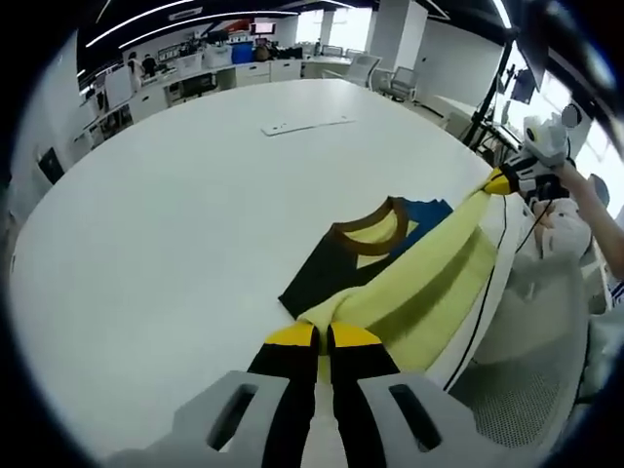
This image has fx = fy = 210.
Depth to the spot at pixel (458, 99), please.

2911 millimeters.

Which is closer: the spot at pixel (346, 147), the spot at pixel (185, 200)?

The spot at pixel (185, 200).

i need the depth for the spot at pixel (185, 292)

201 millimeters.

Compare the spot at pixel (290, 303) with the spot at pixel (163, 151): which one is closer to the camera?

The spot at pixel (290, 303).

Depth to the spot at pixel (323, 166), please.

375 millimeters.

